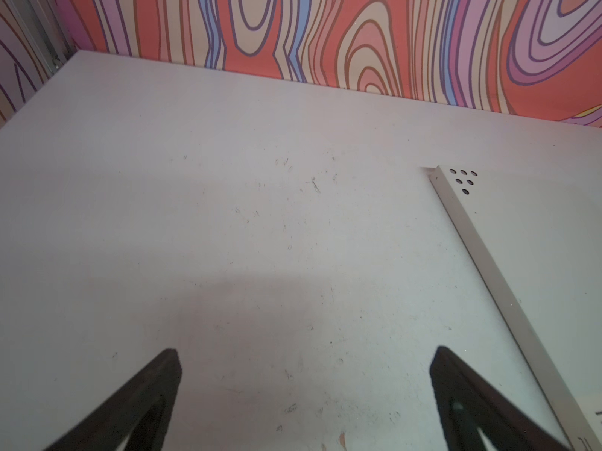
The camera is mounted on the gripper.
What distance separates pixel x=50, y=333 from the camera? Round it. 16 cm
From where the camera stands, is pixel x=140, y=93 or pixel x=95, y=146 closer? Pixel x=95, y=146
Along the viewing direction, how far away is pixel x=260, y=374? Round it. 16 cm
